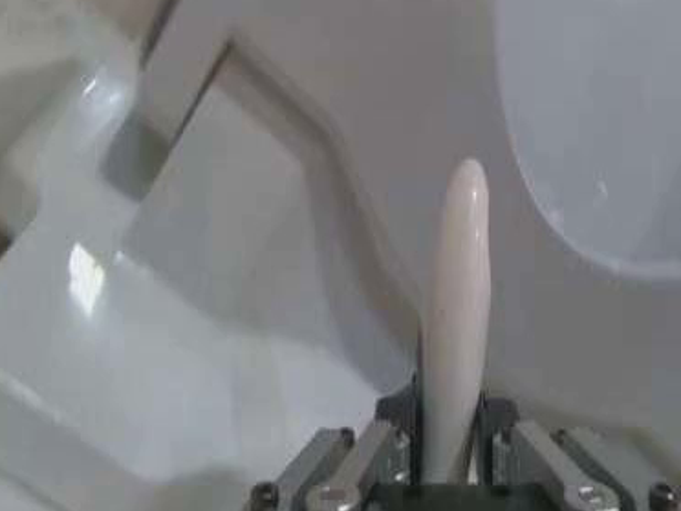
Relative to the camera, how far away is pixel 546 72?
13.48 inches

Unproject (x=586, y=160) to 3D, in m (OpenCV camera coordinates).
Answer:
(0.151, -0.044, 0.351)

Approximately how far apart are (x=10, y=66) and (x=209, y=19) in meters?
0.076

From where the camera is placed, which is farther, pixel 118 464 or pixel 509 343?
pixel 509 343

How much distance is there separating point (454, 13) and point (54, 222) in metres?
0.184

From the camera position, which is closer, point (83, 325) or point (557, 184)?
point (83, 325)

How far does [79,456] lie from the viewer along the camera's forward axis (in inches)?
9.07

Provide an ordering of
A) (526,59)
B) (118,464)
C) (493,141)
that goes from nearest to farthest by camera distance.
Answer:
(118,464), (493,141), (526,59)

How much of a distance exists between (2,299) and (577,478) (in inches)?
8.17

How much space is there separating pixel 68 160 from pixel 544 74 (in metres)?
0.254

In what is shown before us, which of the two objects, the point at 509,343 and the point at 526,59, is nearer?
the point at 509,343

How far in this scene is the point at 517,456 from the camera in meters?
0.156

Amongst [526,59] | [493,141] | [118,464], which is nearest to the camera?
[118,464]

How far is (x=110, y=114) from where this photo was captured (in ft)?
0.966

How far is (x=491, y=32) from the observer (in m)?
0.261

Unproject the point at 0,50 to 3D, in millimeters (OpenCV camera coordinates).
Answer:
(-132, -61, 250)

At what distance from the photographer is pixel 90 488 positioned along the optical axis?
233 millimetres

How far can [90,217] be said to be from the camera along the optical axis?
27.6cm

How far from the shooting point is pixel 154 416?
24.9 centimetres

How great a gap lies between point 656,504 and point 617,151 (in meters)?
0.275

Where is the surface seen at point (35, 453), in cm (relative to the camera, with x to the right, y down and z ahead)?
(-10.5, 5.2, 22.5)

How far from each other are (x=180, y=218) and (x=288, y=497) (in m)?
0.168

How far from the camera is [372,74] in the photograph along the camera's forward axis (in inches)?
10.55
